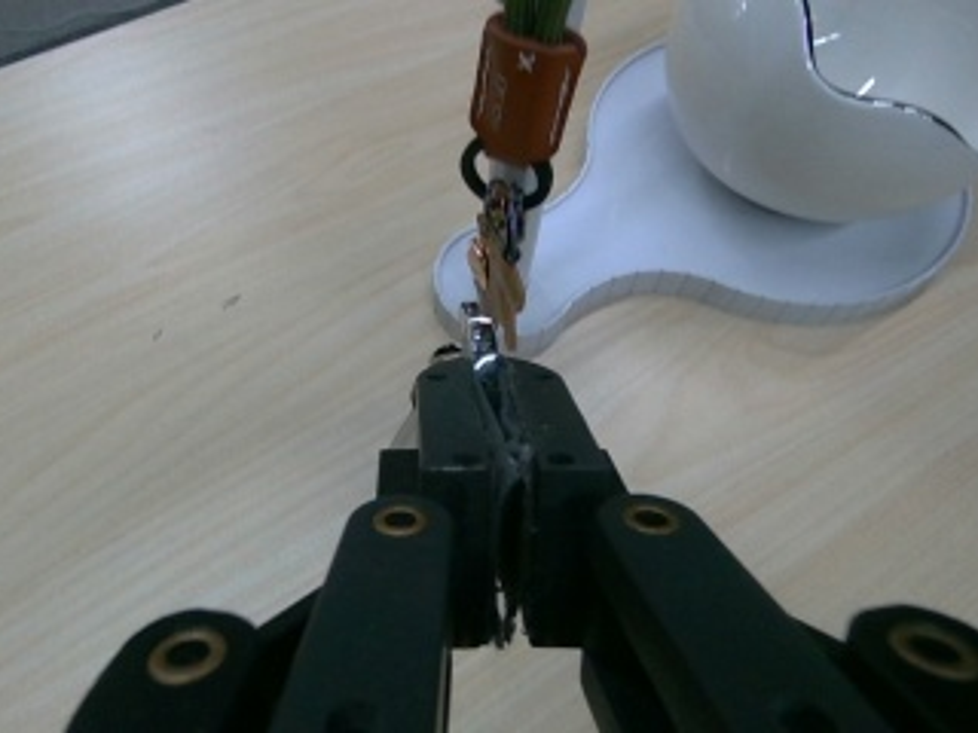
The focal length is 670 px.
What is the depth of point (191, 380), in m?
0.263
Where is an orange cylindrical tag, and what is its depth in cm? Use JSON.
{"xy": [527, 71], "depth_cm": 15.2}
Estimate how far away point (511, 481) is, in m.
0.087
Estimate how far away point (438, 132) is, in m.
0.327
